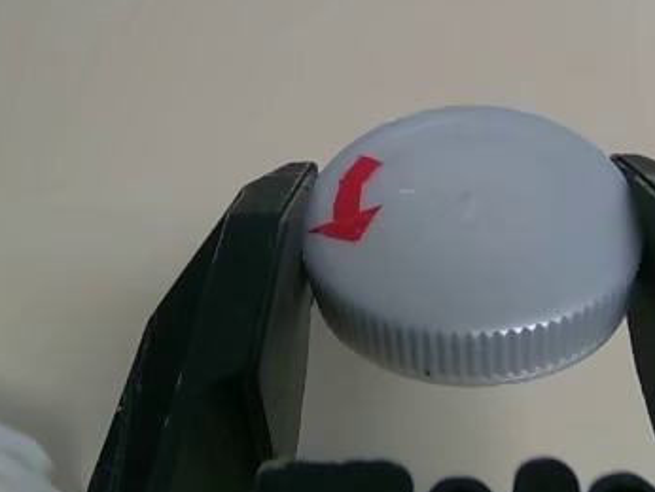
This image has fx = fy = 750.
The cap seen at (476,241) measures 48mm across.
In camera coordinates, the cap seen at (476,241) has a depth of 104mm.
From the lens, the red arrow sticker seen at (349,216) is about 109mm away.
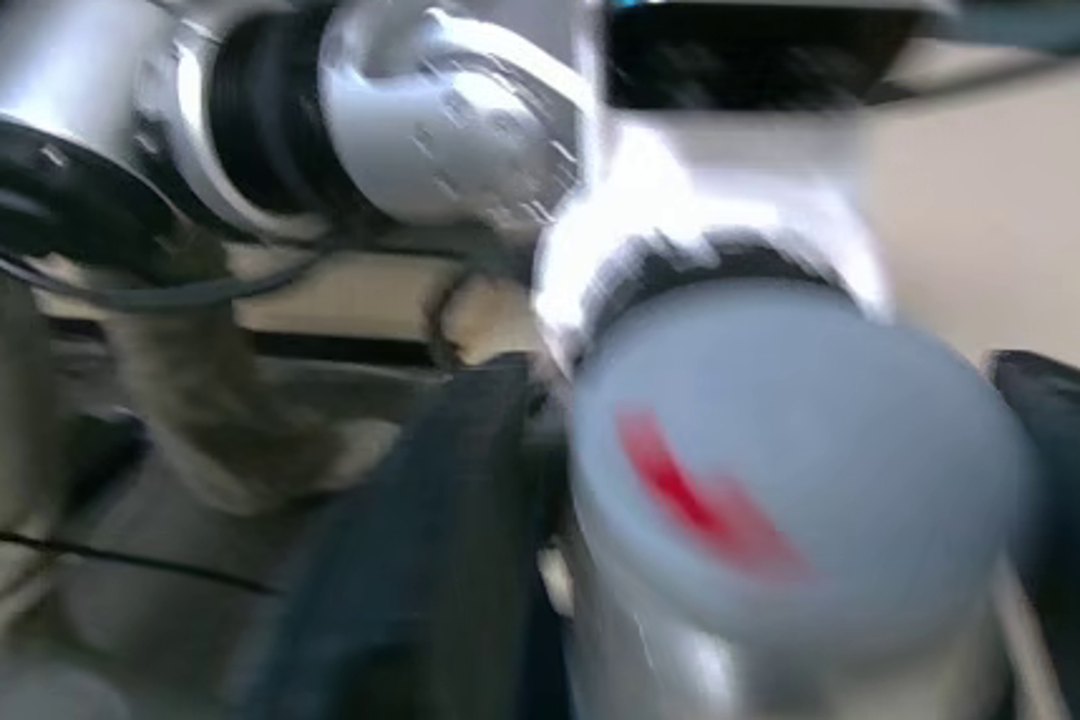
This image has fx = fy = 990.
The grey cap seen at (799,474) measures 49mm across.
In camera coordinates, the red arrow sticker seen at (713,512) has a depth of 102mm.
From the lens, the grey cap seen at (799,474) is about 104mm away.
